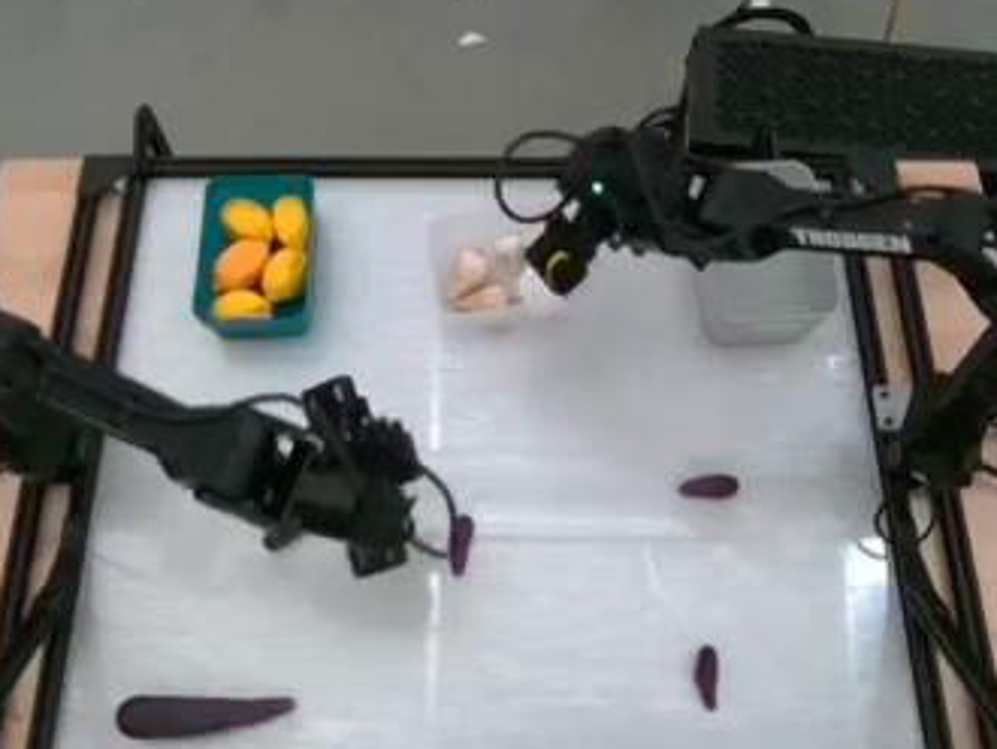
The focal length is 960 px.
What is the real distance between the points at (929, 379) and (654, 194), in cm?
33.2
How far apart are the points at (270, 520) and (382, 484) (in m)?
0.089
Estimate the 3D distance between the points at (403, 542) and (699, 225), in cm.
38.2
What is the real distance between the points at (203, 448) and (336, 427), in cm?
18.7
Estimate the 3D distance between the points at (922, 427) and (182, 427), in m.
0.660
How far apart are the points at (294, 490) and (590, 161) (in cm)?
36.7
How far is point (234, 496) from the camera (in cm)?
71.9
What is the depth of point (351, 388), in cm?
88.6
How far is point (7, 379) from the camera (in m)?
0.654
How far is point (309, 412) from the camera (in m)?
0.896
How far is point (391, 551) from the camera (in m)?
0.856
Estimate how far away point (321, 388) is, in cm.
89.0
